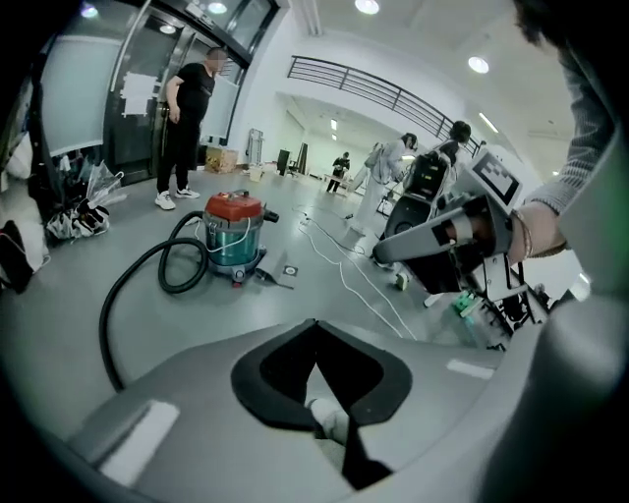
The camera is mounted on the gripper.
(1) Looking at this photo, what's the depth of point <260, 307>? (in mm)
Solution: 720mm
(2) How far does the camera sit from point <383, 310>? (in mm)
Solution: 971mm
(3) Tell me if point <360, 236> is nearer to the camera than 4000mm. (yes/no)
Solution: yes
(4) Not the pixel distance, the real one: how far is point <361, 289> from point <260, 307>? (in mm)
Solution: 748mm
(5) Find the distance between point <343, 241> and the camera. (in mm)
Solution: 1725mm
